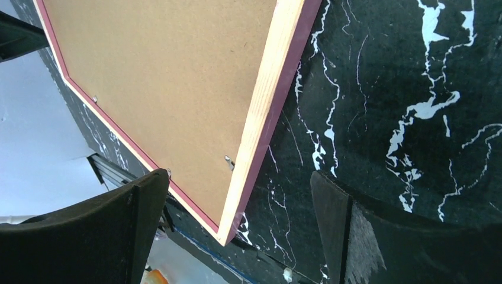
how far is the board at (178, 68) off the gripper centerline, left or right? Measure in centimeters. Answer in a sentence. The lateral offset of the board at (178, 68) from the gripper fingertips is 6.0 centimeters left.
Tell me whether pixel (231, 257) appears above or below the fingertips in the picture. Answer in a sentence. In the picture, pixel (231, 257) is below the fingertips.
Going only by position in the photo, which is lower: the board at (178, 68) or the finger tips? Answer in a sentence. The finger tips are lower in the photo.
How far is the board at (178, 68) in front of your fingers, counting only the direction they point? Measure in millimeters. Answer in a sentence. Only counting the approach direction, the board at (178, 68) is forward of the fingertip plane by 130 millimeters.
